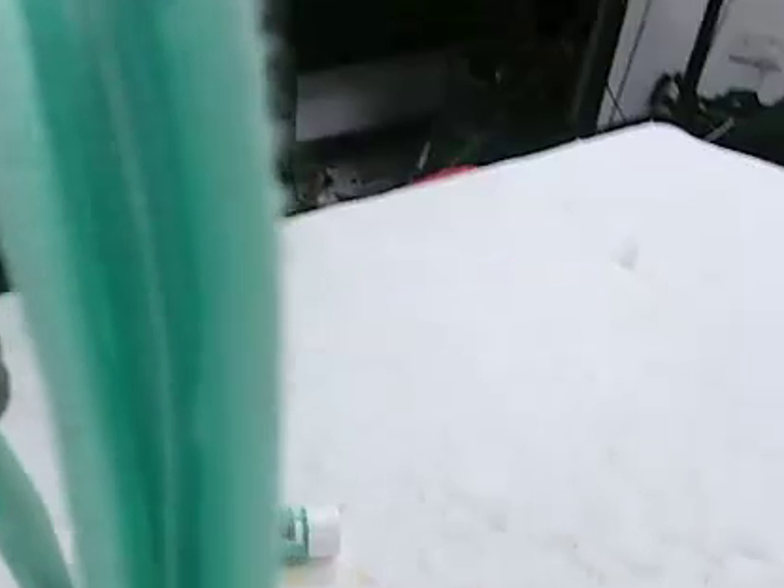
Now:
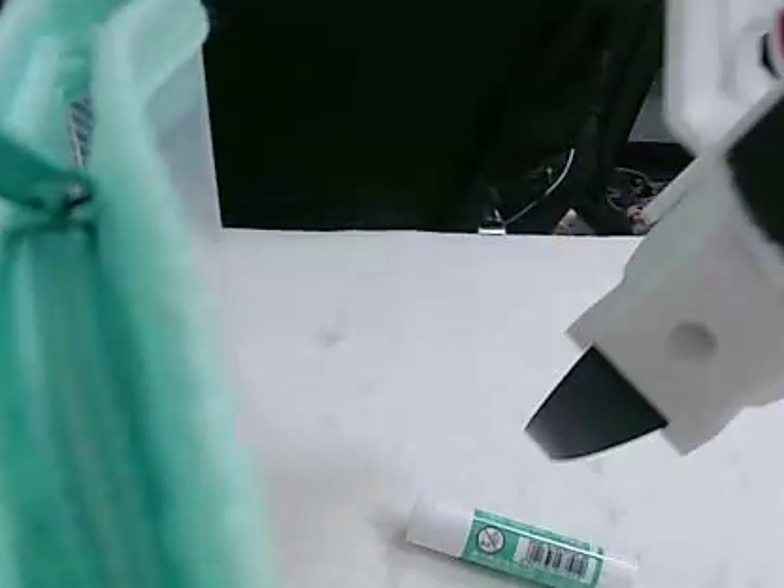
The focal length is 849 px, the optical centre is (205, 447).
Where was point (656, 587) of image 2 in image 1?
[366, 522]
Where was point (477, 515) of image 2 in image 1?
hidden
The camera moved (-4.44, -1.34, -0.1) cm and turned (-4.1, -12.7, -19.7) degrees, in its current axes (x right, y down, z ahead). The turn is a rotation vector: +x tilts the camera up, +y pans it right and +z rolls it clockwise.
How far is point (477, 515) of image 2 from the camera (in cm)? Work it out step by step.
Match in image 1: hidden, so can't triangulate
Depth ≈ 32.7 cm
